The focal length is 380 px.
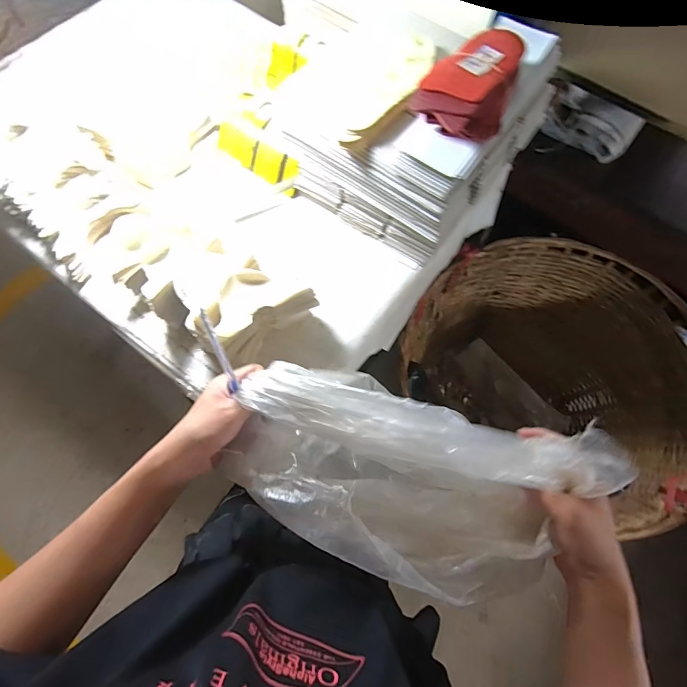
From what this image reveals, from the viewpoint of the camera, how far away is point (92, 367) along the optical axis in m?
1.526

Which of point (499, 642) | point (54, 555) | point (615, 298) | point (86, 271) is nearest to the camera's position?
point (54, 555)

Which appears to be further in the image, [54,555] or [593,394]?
[593,394]

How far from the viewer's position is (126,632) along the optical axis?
291mm

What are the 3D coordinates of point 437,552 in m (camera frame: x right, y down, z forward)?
(0.089, 0.198, 0.363)

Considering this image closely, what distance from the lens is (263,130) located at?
2.421 ft

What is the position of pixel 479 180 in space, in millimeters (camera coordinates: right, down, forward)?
(213, -256, 601)

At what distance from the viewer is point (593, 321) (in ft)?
3.948

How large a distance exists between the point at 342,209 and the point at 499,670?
57.29 inches

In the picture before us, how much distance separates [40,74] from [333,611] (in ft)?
3.693

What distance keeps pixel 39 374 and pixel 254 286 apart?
4.855 feet

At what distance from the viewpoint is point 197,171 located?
0.763 meters

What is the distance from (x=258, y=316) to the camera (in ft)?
1.804

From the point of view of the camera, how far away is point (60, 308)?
5.180 feet

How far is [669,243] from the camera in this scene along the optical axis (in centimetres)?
87.4

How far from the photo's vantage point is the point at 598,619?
0.341m

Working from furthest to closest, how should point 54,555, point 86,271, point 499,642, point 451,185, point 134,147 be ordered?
point 499,642 → point 134,147 → point 86,271 → point 451,185 → point 54,555

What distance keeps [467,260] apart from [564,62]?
439mm

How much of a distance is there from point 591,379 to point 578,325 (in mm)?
199

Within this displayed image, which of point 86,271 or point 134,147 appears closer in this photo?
point 86,271

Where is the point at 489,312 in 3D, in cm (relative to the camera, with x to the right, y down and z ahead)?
(53.2, -11.5, 139.0)

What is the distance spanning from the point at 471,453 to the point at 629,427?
118.2 cm

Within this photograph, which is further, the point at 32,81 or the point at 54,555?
the point at 32,81
